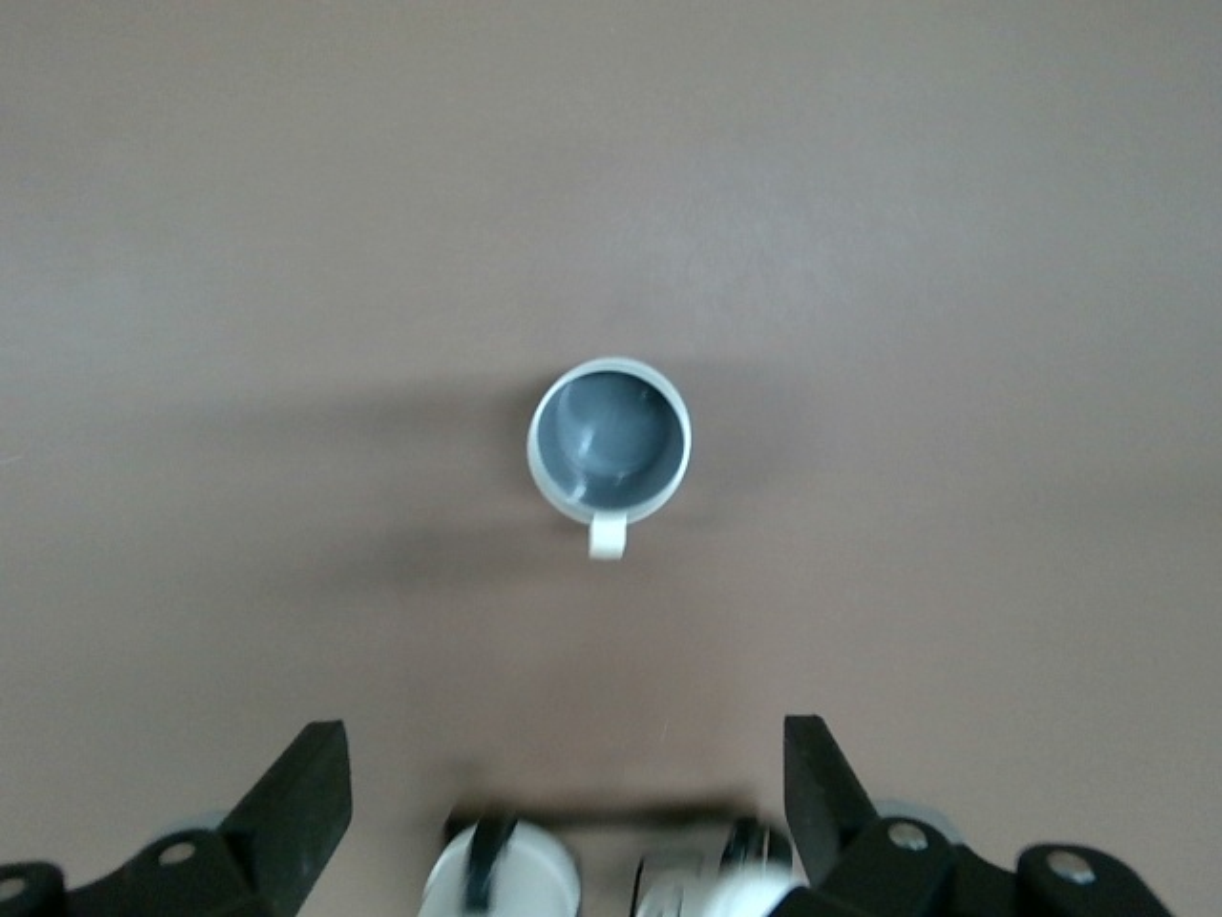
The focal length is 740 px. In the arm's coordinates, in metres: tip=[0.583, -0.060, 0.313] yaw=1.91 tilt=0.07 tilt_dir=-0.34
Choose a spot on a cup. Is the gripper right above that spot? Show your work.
Cup: at (608, 444)
Where the gripper would land: (613, 479)
Offset right in the image: about -0.003 m
Offset up in the image: about 0.019 m
Image right, in the arm's axes = (cos(yaw), sin(yaw)) = (cos(1.91), sin(1.91)) = (-0.333, 0.943)
Image up, in the arm's axes = (-sin(yaw), cos(yaw)) = (-0.943, -0.333)
Move = offset right * image right + offset up * image up = -0.003 * (-0.333, 0.943) + 0.019 * (-0.943, -0.333) = (-0.017, -0.009) m
New position = tip + move = (0.583, -0.060) + (-0.017, -0.009) = (0.566, -0.069) m
Distance to move = sqrt((-0.017)^2 + (-0.009)^2) = 0.019 m
Lined up (within 0.02 m)? 0.019 < 0.02, so yes
